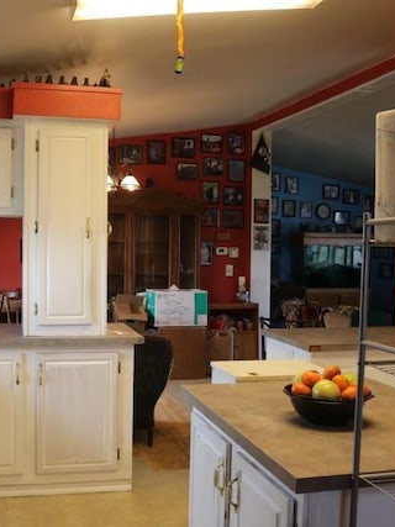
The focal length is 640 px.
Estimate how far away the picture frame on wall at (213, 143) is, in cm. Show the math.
Edges: (200, 143), (223, 143)
Real size ≈ 26.7 cm
Size in pixels = 223 - 200 = 23 px
Depth = focal length * real size / size in pixels = 640 * 26.7 / 23 = 743.0 cm
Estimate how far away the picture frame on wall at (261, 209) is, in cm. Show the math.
Edges: (261, 198), (261, 223)
Real size ≈ 29.6 cm
Size in pixels = 223 - 198 = 25 px
Depth = focal length * real size / size in pixels = 640 * 29.6 / 25 = 757.8 cm
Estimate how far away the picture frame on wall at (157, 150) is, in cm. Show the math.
Edges: (156, 139), (156, 164)
Real size ≈ 28.9 cm
Size in pixels = 164 - 139 = 25 px
Depth = focal length * real size / size in pixels = 640 * 28.9 / 25 = 739.8 cm
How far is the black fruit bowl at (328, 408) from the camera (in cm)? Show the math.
Edges: (282, 390), (374, 396)
Real size ≈ 27.1 cm
Size in pixels = sqrt((374 - 282)^2 + (396 - 390)^2) = 92 px
Depth = focal length * real size / size in pixels = 640 * 27.1 / 92 = 188.5 cm
